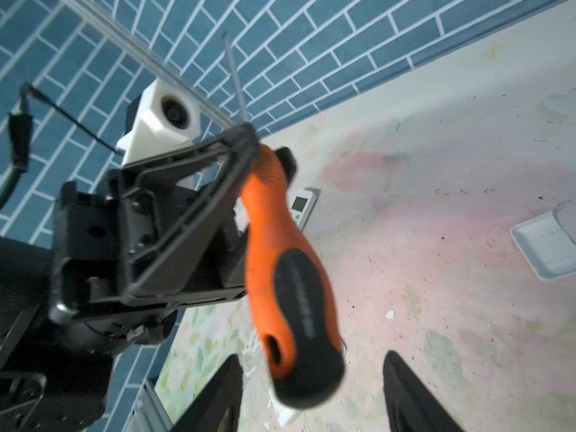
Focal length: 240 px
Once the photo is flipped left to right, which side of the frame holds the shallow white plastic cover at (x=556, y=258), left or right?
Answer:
left
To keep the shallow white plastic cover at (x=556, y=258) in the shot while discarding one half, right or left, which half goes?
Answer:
left
